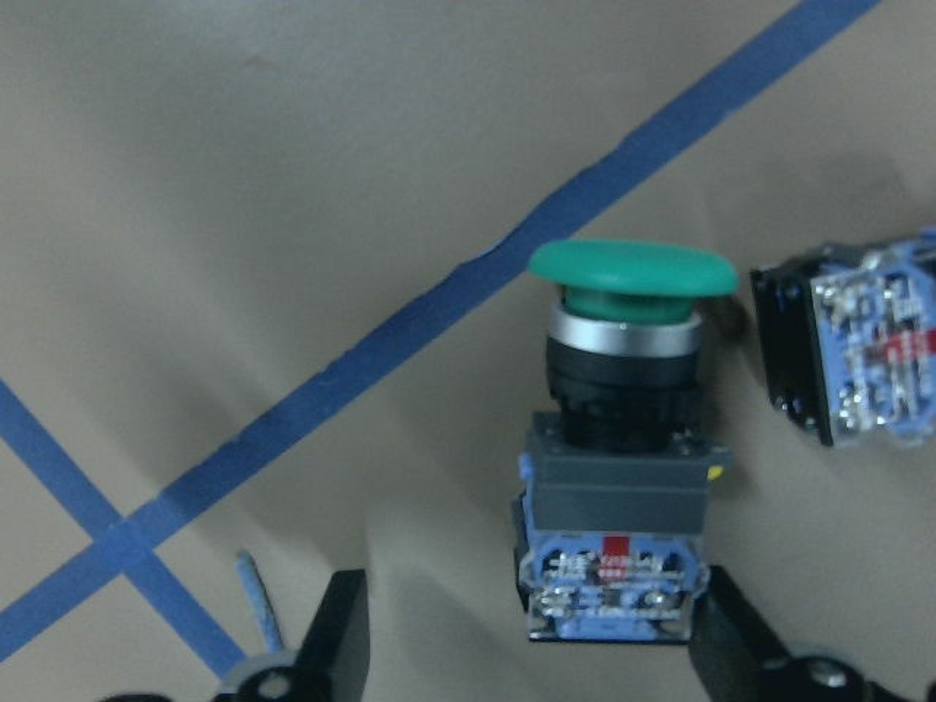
Depth aside, aligning with the green button at (619, 281) needs a move of 0.5 in right and 2.9 in up.
